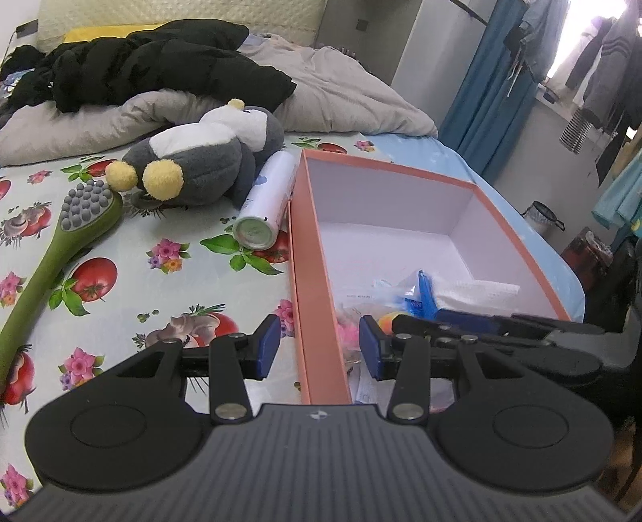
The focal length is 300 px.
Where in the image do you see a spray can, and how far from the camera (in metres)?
(264, 200), 0.388 metres

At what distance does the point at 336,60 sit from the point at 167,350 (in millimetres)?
1285

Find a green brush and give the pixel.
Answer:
[60,240]

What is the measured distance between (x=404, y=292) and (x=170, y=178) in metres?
0.31

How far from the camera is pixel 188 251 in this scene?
36.4 centimetres

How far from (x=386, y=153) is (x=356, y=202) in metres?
0.34

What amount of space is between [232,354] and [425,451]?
0.201 ft

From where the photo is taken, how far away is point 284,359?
0.971ft

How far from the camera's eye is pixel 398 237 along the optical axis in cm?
48.1

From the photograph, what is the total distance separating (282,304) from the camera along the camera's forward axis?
0.35 metres

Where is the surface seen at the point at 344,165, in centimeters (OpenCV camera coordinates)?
(3.3, -12.0, 39.7)

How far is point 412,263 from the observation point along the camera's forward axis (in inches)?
17.53

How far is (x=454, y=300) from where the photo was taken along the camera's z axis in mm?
300

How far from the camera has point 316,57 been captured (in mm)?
1024

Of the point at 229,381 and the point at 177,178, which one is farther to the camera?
the point at 177,178

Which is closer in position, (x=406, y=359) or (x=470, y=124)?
(x=406, y=359)

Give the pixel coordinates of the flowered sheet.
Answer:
(133, 249)

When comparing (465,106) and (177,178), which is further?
(465,106)

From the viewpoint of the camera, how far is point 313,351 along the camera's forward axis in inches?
9.55

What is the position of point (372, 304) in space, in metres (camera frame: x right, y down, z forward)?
(0.063, 0.063, 0.356)
